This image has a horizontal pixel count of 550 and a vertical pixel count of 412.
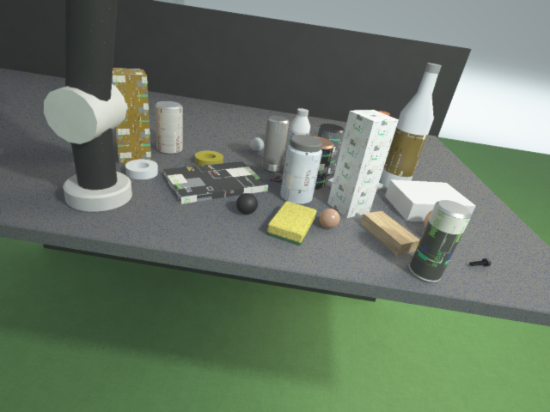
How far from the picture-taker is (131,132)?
0.78 meters

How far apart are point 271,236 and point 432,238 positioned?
26.9 cm

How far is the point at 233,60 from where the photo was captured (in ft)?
4.37

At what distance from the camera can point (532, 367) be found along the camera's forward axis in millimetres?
1623

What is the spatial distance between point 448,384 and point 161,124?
1554 millimetres

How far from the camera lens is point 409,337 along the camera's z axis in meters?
1.68

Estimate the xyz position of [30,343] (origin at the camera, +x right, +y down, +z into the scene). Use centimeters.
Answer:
(-99.3, 56.0, 139.4)

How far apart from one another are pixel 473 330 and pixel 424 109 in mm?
1484

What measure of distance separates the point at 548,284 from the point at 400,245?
0.27 meters

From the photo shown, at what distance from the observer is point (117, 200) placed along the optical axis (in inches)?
24.92

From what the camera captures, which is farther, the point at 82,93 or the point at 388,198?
the point at 388,198

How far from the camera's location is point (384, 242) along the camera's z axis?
0.66 m

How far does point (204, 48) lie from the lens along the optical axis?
1.32 m

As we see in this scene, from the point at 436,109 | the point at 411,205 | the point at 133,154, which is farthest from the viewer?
the point at 436,109

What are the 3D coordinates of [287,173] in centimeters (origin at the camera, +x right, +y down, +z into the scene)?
(2.6, -6.8, 72.2)

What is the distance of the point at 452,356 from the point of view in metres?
1.62

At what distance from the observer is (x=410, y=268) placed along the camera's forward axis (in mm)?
591

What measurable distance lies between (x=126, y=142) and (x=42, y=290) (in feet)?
4.17

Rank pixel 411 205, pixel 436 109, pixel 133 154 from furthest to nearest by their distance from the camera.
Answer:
pixel 436 109 > pixel 133 154 > pixel 411 205

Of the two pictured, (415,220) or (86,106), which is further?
(415,220)

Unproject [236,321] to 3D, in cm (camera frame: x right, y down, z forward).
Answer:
(-18.2, 54.9, 163.0)

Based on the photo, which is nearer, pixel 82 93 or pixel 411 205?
pixel 82 93

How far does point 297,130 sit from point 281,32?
0.56 meters
